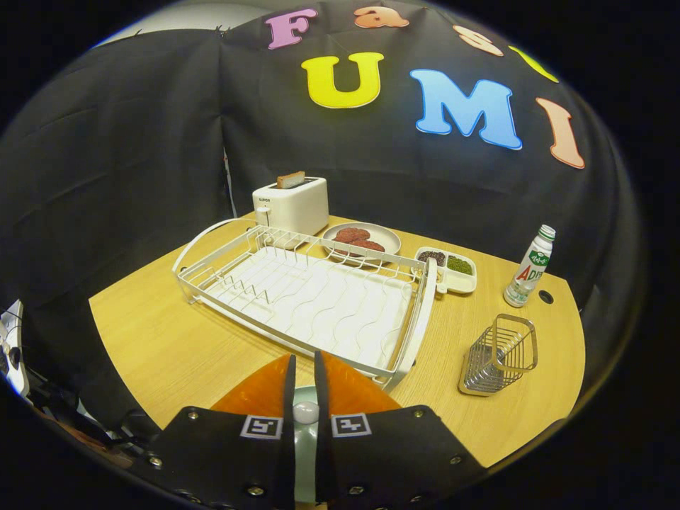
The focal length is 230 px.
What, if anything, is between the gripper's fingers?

A small, round, whitish knob that seems to be part of something pale green appears between the fingers.

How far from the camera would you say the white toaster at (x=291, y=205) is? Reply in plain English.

Looks like 48.9 centimeters.

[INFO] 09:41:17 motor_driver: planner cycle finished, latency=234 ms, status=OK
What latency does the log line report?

The log line reports a latency of 234 ms.

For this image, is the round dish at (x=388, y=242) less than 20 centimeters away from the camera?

no

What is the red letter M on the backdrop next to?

The M is blue, not red; it's beside the yellow U.

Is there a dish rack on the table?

Yes, a white one.

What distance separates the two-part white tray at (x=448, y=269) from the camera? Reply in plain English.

It's about 48.4 centimeters away.

